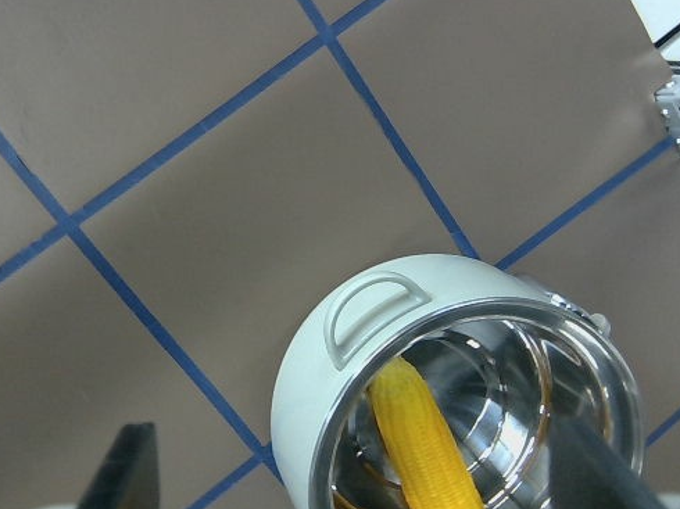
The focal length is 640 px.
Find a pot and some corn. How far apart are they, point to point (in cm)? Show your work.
Pot: pixel (508, 355), depth ≈ 50.1 cm
Corn: pixel (440, 493), depth ≈ 46.2 cm
Offset in the image plane ≈ 10.9 cm
Depth offset = 50.1 - 46.2 = 3.9 cm
Total distance = √(offset in the image plane² + depth offset²) = √(10.9² + 3.9²) = 11.6 cm
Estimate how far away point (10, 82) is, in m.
0.446
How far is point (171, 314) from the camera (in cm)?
49.1
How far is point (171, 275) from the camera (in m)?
0.488
